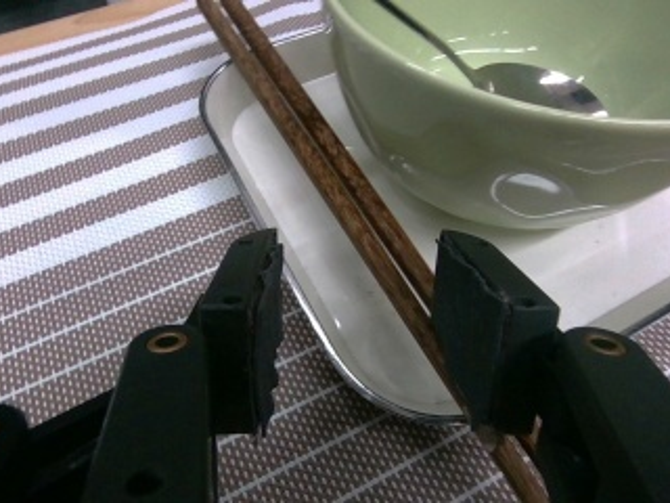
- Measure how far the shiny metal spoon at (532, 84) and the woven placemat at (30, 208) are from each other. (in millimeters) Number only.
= 184
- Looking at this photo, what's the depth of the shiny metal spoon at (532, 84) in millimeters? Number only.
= 165
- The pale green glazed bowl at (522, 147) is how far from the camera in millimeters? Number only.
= 94
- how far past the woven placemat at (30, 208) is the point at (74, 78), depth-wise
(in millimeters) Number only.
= 39
